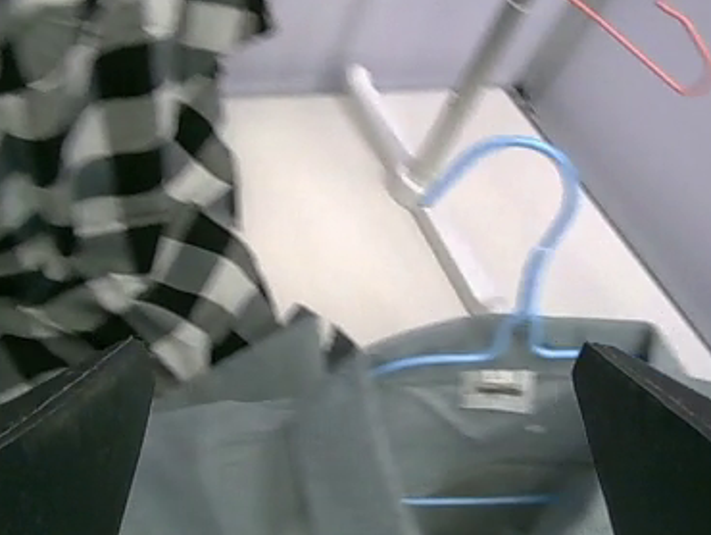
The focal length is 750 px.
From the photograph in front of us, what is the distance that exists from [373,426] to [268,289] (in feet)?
1.132

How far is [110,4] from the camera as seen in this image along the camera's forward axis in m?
0.433

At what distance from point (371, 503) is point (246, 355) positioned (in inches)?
9.67

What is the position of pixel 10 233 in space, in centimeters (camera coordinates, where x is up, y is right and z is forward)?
(2.1, -21.8, 47.7)

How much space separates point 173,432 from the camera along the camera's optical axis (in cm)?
37.6

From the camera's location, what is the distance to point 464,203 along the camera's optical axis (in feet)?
2.827

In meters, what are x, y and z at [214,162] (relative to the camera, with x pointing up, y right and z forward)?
(0.093, -0.125, 0.669)

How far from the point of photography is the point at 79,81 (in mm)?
437

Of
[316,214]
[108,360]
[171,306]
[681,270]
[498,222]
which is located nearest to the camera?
[108,360]

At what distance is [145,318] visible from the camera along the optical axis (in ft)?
1.850

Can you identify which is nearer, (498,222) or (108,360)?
(108,360)

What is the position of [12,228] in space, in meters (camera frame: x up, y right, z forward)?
(0.025, -0.214, 0.470)

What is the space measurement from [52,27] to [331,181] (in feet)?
1.465

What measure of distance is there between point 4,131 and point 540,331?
29.6 centimetres

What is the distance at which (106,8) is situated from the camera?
1.423ft

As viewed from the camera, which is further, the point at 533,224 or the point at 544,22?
the point at 544,22

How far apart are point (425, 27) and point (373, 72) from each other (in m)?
0.085

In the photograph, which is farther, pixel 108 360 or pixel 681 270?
pixel 681 270

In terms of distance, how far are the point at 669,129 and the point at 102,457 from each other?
97.4cm

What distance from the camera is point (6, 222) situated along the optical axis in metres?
0.462

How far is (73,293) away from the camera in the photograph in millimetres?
555

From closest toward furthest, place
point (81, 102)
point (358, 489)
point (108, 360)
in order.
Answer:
point (108, 360)
point (358, 489)
point (81, 102)

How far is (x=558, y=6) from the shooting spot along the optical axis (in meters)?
1.023
